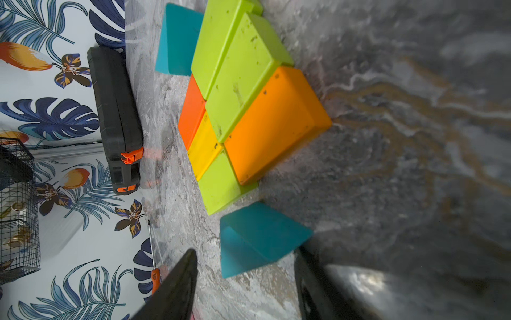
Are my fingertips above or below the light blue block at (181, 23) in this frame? below
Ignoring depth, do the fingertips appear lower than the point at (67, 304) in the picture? no
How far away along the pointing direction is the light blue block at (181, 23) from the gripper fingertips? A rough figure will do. 4 inches
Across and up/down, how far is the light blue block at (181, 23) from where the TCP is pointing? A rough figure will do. left: 2 inches; up: 4 inches
